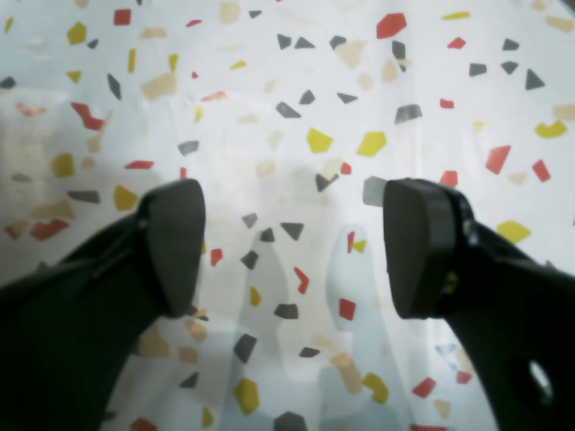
Seen from the camera, of the spot at (85, 93) and the spot at (559, 87) the further one is the spot at (85, 93).
Seen from the camera, of the spot at (494, 139) and the spot at (122, 36) the further one is the spot at (122, 36).
The Euclidean distance from the spot at (559, 87) to the spot at (494, 139) measures 1.5 inches.
Looking through the camera, the spot at (341, 20) is about 6.4 inches away.
The distance between the camera and the spot at (333, 32) comes out to 6.4 inches.
Along the camera's viewing axis, the spot at (139, 63) is 6.9 inches out.
